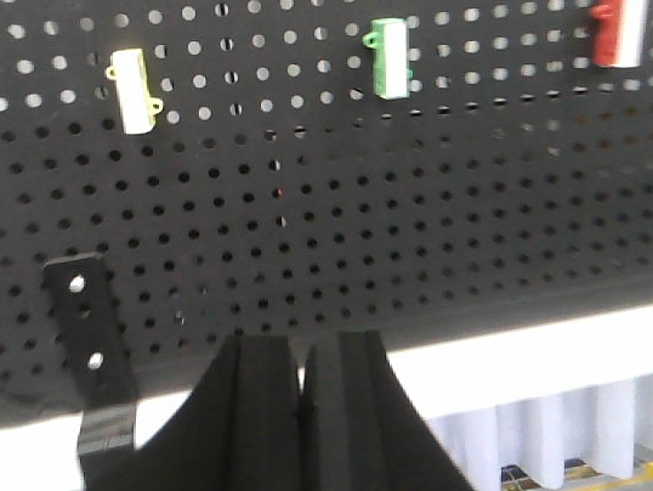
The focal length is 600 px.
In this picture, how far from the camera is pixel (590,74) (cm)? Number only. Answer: 33.9
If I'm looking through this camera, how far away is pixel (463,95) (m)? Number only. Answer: 0.326
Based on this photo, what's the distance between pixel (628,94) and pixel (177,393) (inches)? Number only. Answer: 12.2
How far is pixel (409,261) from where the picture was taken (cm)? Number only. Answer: 35.2
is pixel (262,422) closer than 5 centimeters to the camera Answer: Nope.
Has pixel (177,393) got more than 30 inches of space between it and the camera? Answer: Nope.
